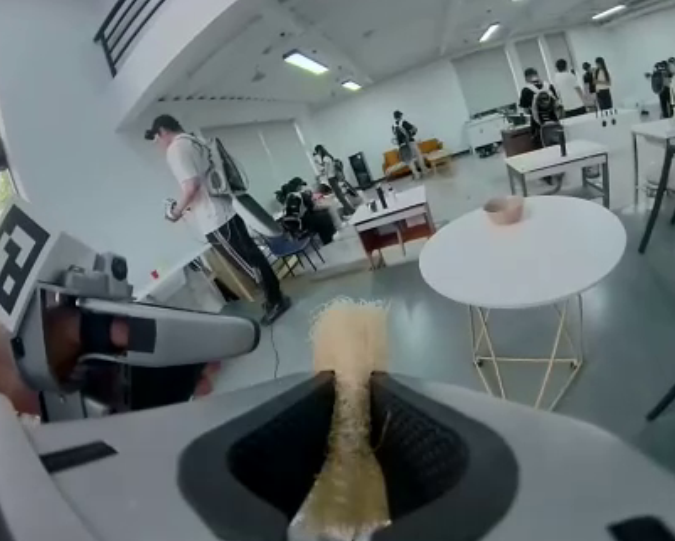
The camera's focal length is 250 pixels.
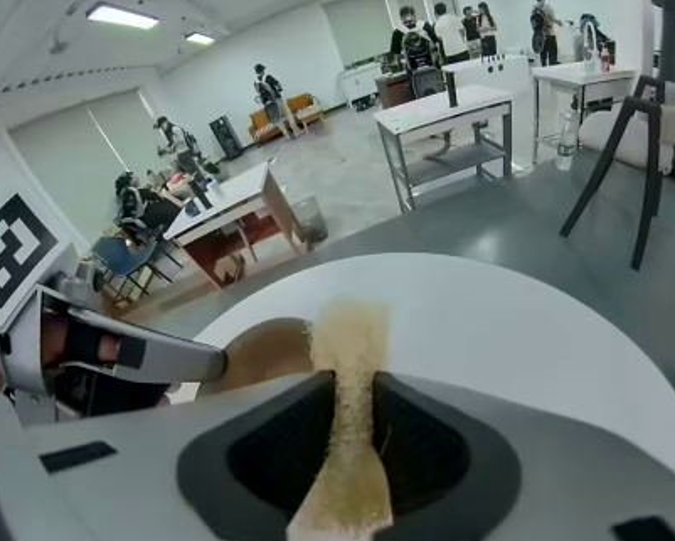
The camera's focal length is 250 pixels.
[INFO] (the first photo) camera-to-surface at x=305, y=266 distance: 3.63m
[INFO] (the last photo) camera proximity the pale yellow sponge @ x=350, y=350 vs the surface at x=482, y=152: the pale yellow sponge @ x=350, y=350
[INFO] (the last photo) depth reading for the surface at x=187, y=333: 1.40m
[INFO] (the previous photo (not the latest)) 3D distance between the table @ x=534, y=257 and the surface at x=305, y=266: 3.30m
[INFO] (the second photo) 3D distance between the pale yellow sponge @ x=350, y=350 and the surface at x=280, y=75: 6.37m
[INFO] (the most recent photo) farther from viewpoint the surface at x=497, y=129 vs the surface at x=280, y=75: the surface at x=280, y=75
